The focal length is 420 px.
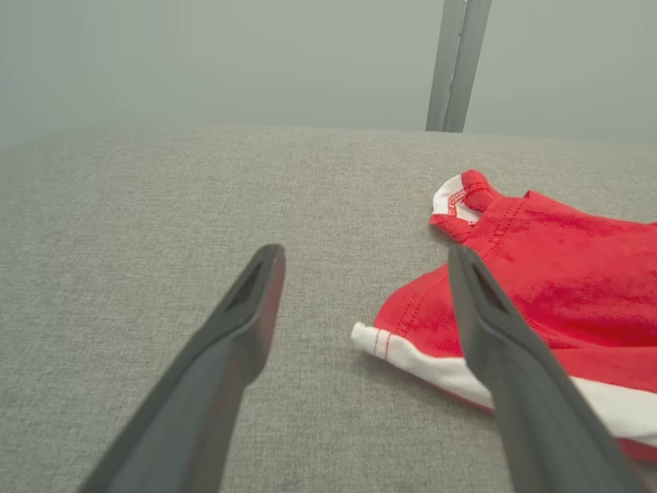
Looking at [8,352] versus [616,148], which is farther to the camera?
[616,148]

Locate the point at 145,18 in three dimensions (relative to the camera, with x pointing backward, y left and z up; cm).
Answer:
(-63.3, 28.1, 35.4)

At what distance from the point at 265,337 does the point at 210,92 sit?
0.705m

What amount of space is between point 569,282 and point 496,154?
219 millimetres

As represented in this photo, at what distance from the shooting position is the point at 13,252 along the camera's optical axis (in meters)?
0.267

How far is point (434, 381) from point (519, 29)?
0.663 metres

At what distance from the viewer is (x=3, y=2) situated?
62.5 cm

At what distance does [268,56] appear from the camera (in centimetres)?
66.4

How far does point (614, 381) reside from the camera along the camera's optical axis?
0.530ft

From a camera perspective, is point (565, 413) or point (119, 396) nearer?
point (565, 413)

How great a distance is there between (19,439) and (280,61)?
628 mm

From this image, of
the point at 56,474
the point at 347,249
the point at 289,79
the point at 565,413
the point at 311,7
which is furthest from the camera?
the point at 289,79

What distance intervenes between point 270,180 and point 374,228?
10.1cm

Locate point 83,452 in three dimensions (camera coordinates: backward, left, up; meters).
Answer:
(-0.173, 0.099, -0.084)

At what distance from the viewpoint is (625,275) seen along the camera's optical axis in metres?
0.187

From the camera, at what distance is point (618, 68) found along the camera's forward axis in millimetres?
651

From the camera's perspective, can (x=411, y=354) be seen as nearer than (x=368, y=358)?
Yes

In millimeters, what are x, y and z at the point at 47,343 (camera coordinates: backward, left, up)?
(-212, 139, -48)

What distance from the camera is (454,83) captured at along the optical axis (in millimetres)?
685

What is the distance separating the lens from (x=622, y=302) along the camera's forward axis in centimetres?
18.6

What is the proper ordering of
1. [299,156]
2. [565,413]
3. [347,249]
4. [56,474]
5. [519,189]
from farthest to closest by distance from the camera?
[299,156] > [519,189] > [347,249] > [56,474] > [565,413]

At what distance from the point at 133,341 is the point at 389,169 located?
23.3 centimetres

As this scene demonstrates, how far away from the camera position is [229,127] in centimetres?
44.1
